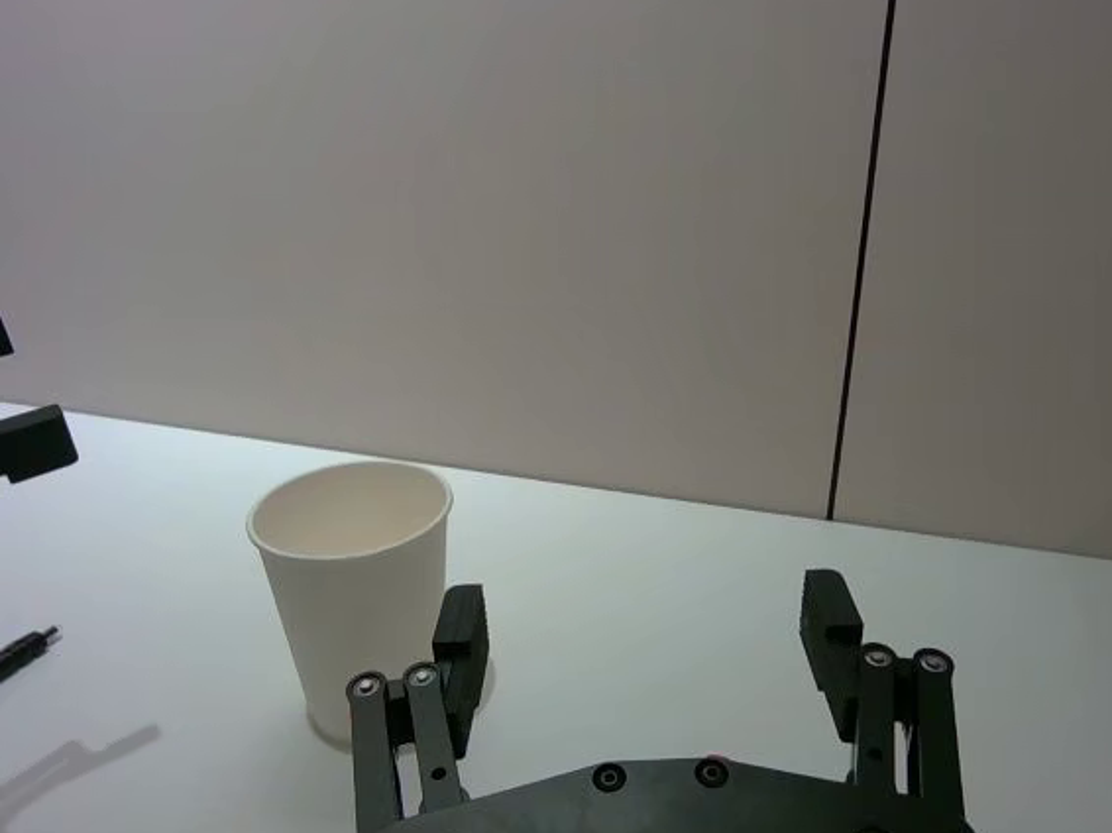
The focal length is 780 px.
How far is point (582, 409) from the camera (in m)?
0.580
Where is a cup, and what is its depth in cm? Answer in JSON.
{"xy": [346, 539], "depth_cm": 39.2}
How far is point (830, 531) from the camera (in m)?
0.552
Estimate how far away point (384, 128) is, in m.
0.538
